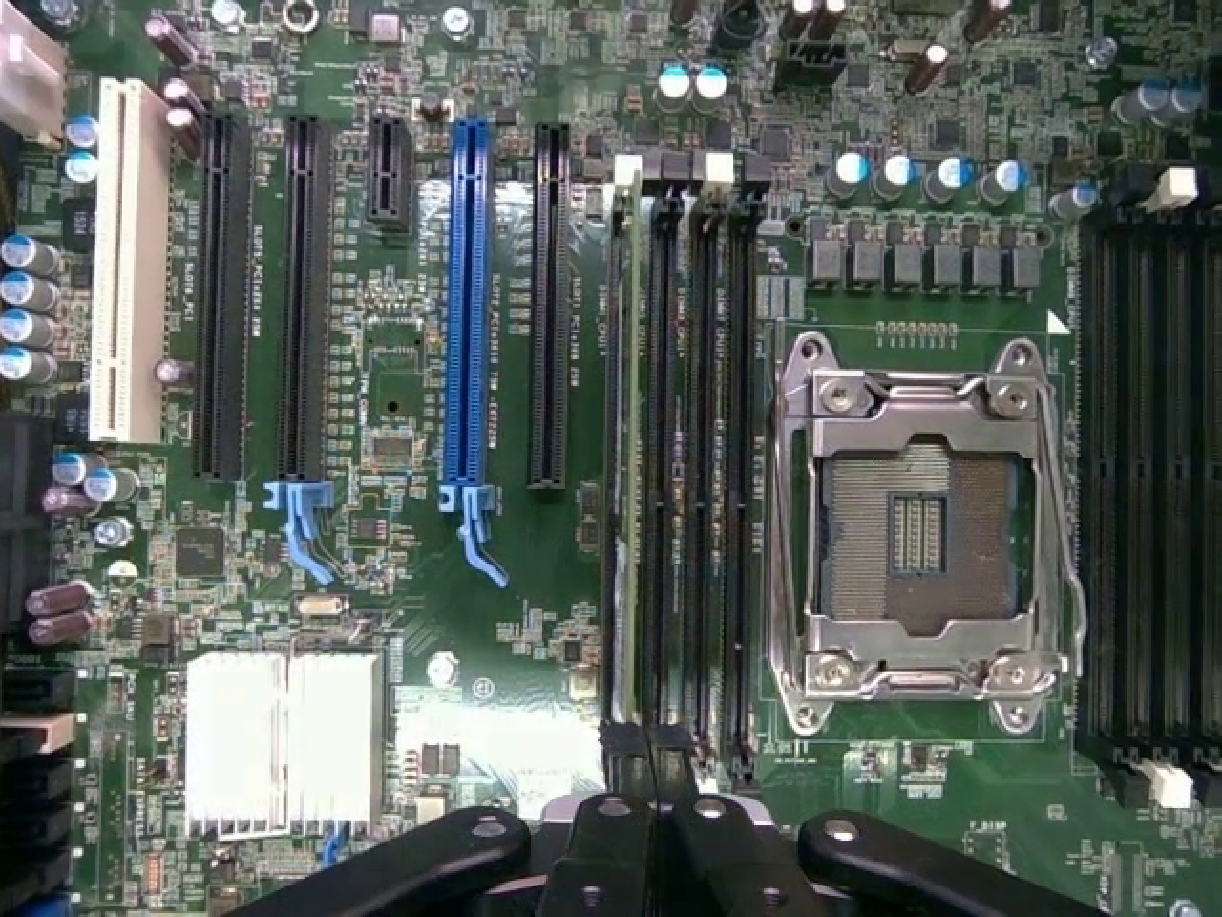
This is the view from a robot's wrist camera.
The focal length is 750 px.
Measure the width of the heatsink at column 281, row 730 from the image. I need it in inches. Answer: The true width of the heatsink at column 281, row 730 is 1.8 inches.
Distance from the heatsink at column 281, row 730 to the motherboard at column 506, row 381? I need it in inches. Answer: The estimated distance from the heatsink at column 281, row 730 to the motherboard at column 506, row 381 is 4.0 inches.
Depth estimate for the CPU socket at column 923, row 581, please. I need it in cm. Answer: The depth of the CPU socket at column 923, row 581 is 19.3 centimetres.
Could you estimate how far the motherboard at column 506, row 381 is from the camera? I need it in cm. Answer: From the viewpoint of this photo, the motherboard at column 506, row 381 is 19.3 centimetres away.
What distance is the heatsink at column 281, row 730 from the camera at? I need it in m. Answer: The distance from the camera to the heatsink at column 281, row 730 is 0.181 metres.
